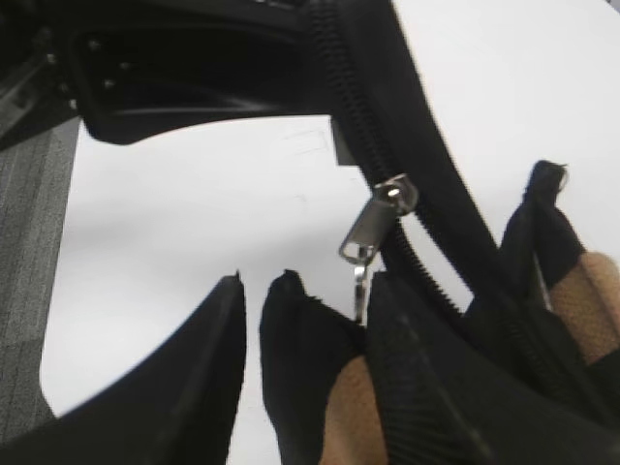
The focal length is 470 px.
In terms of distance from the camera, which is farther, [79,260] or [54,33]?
[79,260]

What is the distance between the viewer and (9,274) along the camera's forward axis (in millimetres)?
1407

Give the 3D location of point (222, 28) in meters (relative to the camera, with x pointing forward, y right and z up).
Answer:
(0.118, -0.022, 0.046)

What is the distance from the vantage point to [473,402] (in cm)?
6.8

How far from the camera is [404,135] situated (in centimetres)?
11.2

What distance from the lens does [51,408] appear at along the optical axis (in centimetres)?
32.4

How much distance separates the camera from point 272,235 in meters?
0.379

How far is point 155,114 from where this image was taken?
0.441 ft

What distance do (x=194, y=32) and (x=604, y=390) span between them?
14.1 cm

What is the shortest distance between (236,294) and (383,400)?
4.0 cm

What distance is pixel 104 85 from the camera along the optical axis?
0.421ft

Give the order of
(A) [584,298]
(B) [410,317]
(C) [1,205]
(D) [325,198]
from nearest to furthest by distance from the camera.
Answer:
(B) [410,317] → (A) [584,298] → (D) [325,198] → (C) [1,205]

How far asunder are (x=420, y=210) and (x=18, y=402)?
134.7 cm

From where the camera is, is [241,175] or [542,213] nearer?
[542,213]

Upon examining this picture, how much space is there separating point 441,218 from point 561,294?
61 millimetres

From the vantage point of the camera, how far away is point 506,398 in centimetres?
6.9

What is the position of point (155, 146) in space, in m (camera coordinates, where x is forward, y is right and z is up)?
(0.475, -0.156, 0.068)
